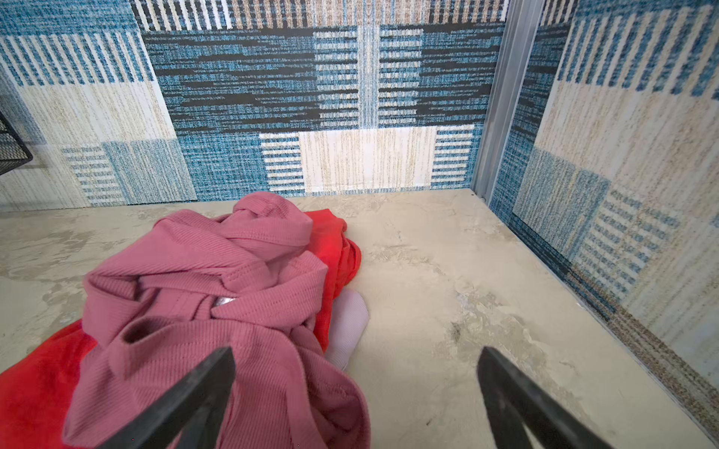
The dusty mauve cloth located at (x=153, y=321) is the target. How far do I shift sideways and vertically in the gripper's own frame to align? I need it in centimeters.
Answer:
left: 11.4 cm; down: 2.6 cm
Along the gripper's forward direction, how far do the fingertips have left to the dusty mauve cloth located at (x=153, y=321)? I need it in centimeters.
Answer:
4.4 cm
